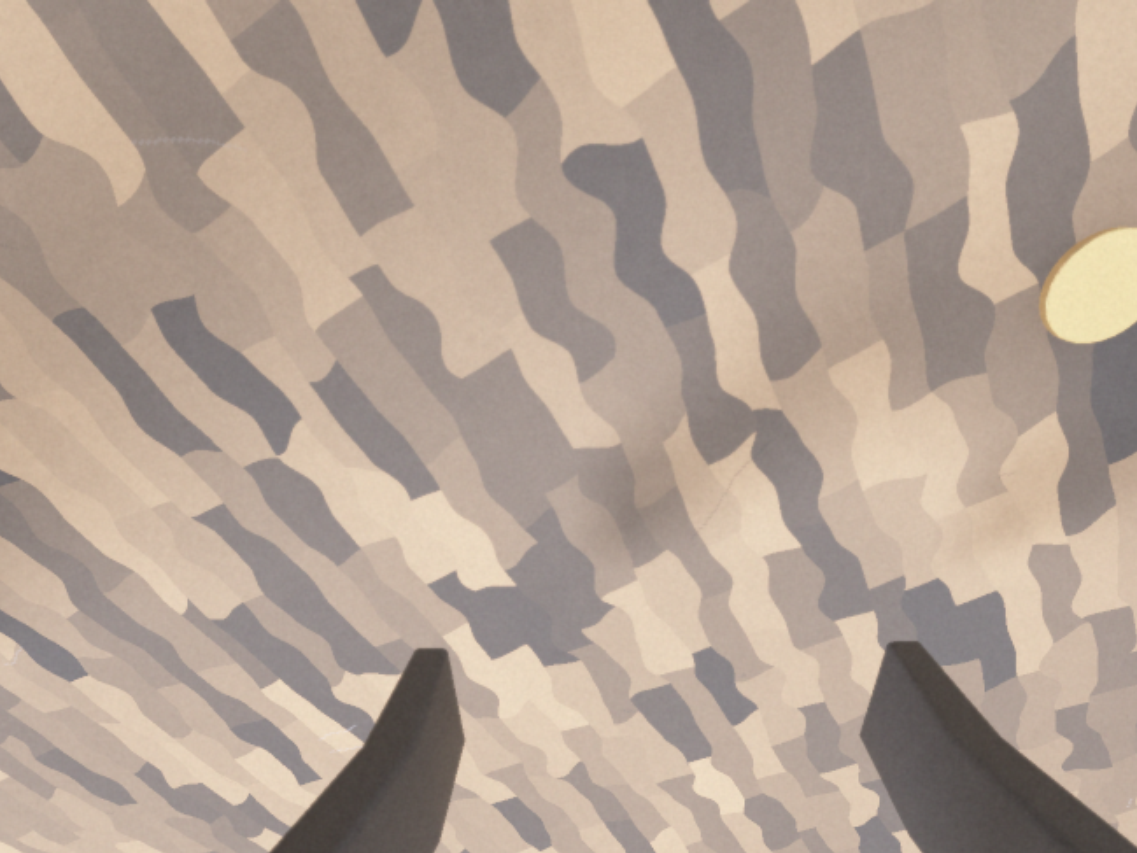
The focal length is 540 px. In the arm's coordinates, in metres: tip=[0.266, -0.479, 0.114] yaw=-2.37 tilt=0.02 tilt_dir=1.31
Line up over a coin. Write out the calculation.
Coin: pixel (1102, 284)
Going straight down, the gripper lands at: (650, 574)
Error right in the image ≈ 0.073 m
Error up in the image ≈ 0.061 m
Image right, in the arm's axes = (cos(yaw), sin(yaw)) = (cos(-2.37), sin(-2.37)) = (-0.717, -0.697)
Image up, in the arm's axes = (-sin(yaw), cos(yaw)) = (0.697, -0.717)
Move = error right × image right + error up × image up = 0.073 × (-0.717, -0.697) + 0.061 × (0.697, -0.717) = (-0.010, -0.095) m
New position = tip + move = (0.266, -0.479) + (-0.010, -0.095) = (0.256, -0.574) m
Distance to move = √((-0.010)² + (-0.095)²) = 0.096 m
Already lined up (within 0.02 m)? 0.096 ≥ 0.02, so no
